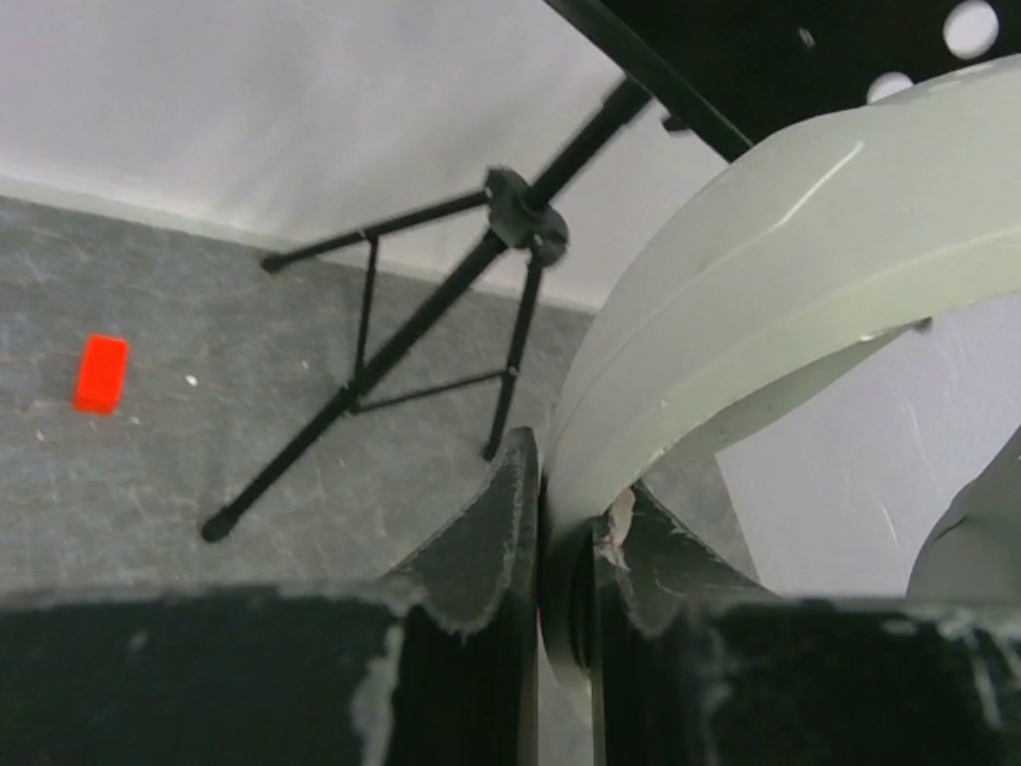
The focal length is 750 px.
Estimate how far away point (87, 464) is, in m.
0.515
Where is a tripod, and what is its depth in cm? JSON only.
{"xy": [526, 226], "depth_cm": 47.0}
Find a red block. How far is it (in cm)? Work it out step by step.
Location: (106, 352)
Edges: (94, 411), (108, 336)
Size in pixels = √((108 − 94)² + (411 − 336)²) = 76 px
Actual size ≈ 5.5 cm
Depth = focal length × actual size ÷ size in pixels = 750 × 5.5 ÷ 76 = 54.3 cm
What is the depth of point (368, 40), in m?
0.582
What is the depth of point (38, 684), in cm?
3.2
